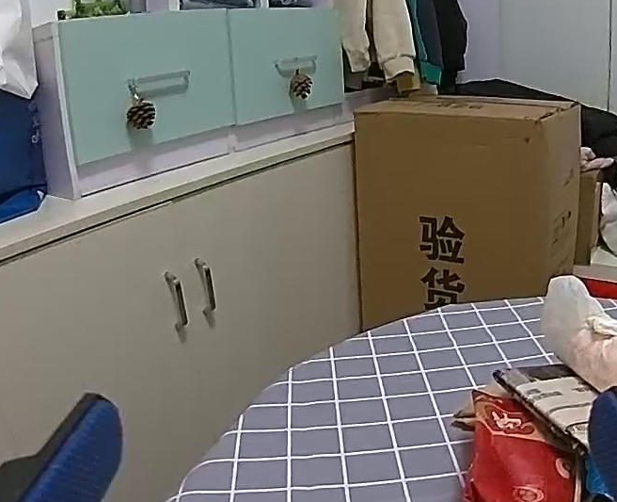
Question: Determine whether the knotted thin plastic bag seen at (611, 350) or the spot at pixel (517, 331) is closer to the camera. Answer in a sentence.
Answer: I'd say the knotted thin plastic bag seen at (611, 350).

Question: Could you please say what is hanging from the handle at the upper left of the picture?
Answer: It is a brown pine cone.

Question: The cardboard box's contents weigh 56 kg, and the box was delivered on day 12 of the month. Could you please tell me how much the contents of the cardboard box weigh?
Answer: 56 kg

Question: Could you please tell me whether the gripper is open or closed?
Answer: The gripper is open, with its two blue-tipped fingers spread wide apart.

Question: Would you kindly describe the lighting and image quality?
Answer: Evenly lit indoors, slightly soft and grainy

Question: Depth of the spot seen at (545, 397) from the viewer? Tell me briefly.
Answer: Estimated at 13.2 inches.

